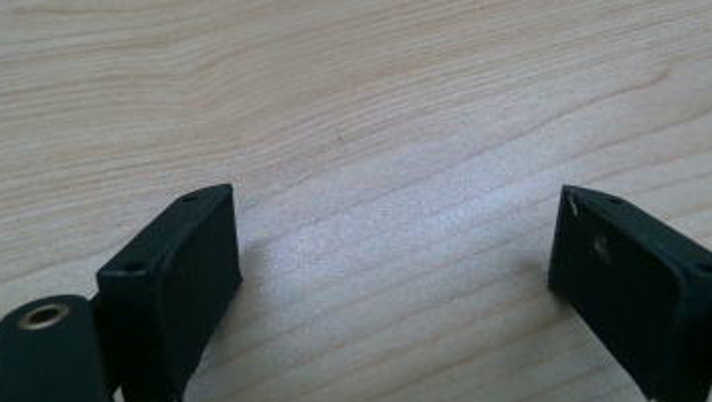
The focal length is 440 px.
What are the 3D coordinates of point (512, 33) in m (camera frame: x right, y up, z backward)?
(0.051, 0.055, -0.142)

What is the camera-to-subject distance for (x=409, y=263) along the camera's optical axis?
10.6cm

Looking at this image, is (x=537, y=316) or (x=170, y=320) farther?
(x=537, y=316)

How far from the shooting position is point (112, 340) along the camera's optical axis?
2.47 inches

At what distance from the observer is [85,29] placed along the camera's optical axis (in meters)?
0.141

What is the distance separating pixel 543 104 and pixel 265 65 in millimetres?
84

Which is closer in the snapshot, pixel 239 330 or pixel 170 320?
pixel 170 320

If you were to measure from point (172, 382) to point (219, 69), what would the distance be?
0.097 meters

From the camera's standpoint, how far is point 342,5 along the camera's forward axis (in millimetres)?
148

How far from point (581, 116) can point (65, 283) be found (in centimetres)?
14.3

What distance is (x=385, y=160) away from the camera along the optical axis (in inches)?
4.70

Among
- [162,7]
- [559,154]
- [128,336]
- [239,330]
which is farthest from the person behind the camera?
[162,7]

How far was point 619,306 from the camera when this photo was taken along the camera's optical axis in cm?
7.1

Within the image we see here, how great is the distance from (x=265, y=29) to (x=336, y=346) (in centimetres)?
10.2

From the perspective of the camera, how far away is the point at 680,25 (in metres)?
0.145

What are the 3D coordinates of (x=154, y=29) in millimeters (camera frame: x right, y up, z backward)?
(-66, 57, -141)

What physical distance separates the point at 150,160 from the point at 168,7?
0.062 m

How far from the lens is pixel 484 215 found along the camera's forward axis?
4.41 inches

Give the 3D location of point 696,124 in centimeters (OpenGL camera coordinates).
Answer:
(9.8, 2.2, -12.6)

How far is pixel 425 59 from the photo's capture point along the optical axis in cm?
13.6

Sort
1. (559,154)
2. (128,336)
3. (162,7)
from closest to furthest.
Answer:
(128,336), (559,154), (162,7)

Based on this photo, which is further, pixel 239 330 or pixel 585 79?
pixel 585 79

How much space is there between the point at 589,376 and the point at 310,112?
3.74 inches
